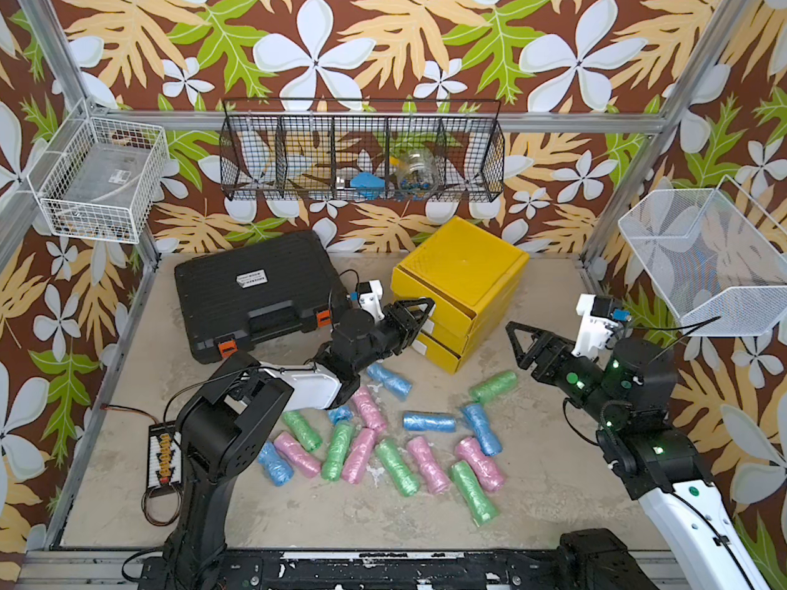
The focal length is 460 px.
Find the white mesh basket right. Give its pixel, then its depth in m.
(720, 263), 0.830 m
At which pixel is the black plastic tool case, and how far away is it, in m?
(235, 300), 1.057 m
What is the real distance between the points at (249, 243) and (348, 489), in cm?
69.3
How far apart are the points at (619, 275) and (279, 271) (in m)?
0.853
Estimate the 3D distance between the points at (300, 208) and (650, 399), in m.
0.859
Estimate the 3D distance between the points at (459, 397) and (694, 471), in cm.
49.9
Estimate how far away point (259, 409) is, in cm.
53.4
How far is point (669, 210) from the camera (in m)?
0.975
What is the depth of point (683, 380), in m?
0.925
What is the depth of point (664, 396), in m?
0.520
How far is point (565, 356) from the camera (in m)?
0.631
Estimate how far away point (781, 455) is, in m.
0.709
